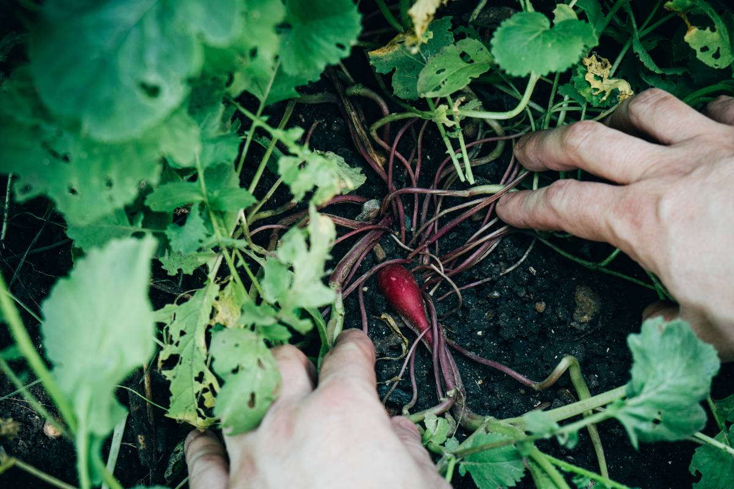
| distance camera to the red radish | 33.7 cm. |
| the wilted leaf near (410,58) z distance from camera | 32.4 cm. |
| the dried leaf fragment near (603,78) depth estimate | 32.6 cm. |
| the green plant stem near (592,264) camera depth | 34.4 cm. |
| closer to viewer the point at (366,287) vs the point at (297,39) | The point at (297,39). |
